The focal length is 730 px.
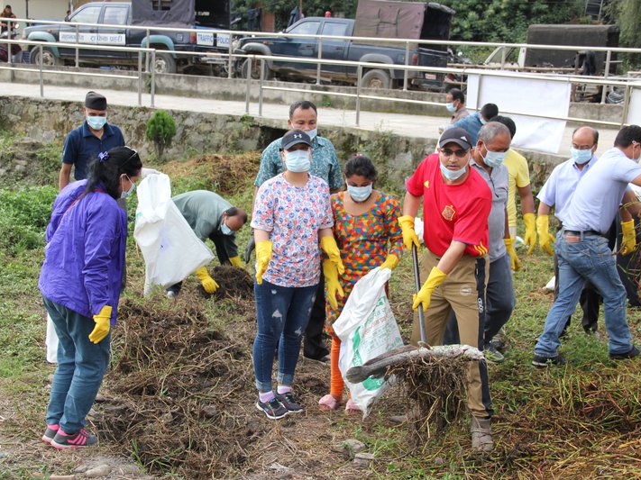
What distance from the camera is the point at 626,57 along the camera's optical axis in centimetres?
2190

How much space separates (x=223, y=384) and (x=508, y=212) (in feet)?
9.36

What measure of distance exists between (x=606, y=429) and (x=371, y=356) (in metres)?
1.26

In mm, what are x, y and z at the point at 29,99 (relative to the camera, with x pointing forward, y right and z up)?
(13412, -5288, 2554)

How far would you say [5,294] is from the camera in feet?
19.9

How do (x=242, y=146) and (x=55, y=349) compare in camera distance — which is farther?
(x=242, y=146)

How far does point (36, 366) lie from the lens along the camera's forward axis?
483 cm

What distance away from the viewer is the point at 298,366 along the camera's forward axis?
511 centimetres

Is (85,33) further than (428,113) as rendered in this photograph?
Yes

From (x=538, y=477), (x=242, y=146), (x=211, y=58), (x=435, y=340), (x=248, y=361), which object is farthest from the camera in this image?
(x=211, y=58)

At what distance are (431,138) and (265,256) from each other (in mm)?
6098

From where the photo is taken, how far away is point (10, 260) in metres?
6.92

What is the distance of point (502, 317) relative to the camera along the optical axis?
4535 millimetres

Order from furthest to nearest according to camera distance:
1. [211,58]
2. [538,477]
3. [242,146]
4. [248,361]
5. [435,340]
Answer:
[211,58]
[242,146]
[248,361]
[435,340]
[538,477]

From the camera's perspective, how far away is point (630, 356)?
4.78 meters

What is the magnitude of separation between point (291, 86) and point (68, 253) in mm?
11293

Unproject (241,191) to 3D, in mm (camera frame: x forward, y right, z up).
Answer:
(10126, -1092, 670)

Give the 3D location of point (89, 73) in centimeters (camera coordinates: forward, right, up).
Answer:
(1599, -500, 361)

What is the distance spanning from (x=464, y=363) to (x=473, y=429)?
39cm

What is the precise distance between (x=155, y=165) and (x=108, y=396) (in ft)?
25.7

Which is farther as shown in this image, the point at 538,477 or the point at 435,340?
the point at 435,340

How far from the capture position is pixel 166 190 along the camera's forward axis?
5.96 m

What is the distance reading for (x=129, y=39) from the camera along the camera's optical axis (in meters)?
17.8
